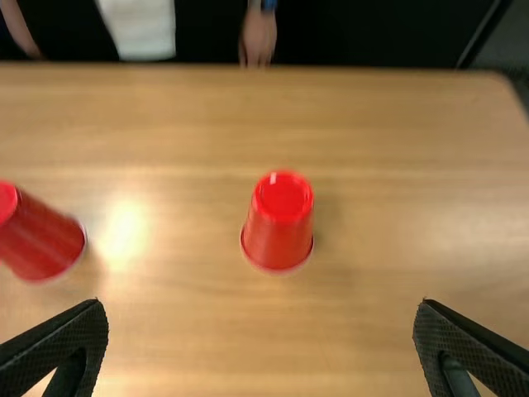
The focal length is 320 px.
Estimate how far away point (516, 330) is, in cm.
37.2
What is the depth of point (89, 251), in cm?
41.4
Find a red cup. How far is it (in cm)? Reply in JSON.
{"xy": [276, 236], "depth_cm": 33.7}
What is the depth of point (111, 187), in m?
0.46
